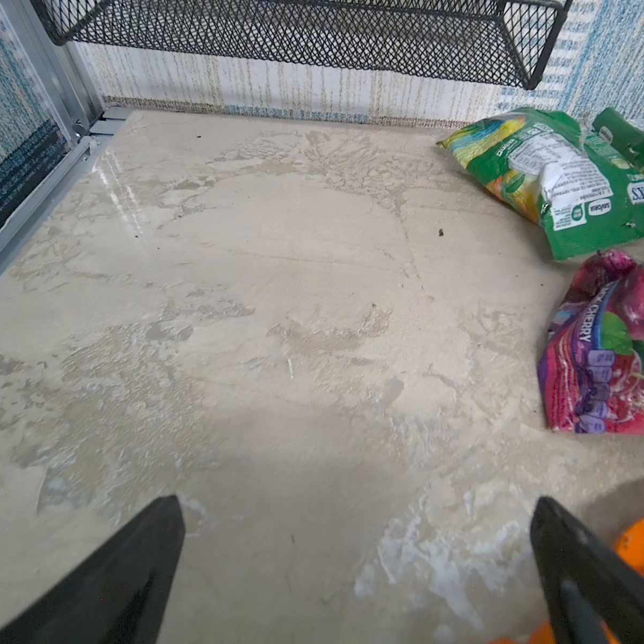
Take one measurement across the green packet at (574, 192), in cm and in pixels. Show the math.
Actual size: about 13.8 cm
Opposite edges: (497, 115), (625, 242)
Size in the image = sqrt((625 - 497)^2 + (242 - 115)^2) = 180 px
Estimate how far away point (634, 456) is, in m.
0.18
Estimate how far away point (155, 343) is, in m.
0.20
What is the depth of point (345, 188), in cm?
29.9
